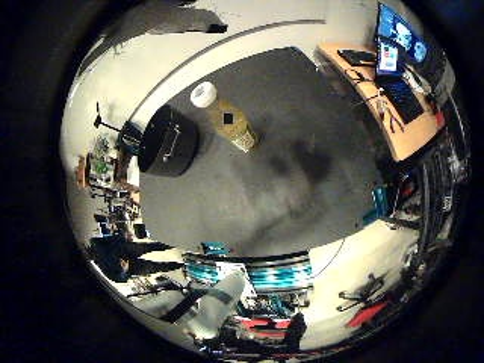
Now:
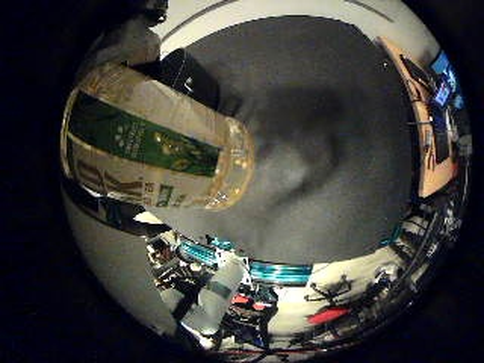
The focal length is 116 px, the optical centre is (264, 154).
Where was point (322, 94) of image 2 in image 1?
[265, 115]
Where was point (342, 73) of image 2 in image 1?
[279, 94]
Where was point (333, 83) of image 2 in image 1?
[272, 104]
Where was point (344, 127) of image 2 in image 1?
[283, 132]
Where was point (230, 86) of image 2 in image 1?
[206, 126]
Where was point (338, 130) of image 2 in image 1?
[279, 135]
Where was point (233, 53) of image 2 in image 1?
hidden
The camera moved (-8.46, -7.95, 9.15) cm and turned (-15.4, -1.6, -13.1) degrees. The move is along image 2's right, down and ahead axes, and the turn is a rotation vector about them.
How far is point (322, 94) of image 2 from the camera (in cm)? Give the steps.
In image 1: (265, 115)
Lens distortion: too large to triangulate
Depth by eye ≈ 23.7 cm
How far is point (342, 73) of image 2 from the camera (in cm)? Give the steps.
In image 1: (279, 94)
Lens distortion: too large to triangulate
Depth by eye ≈ 22.8 cm
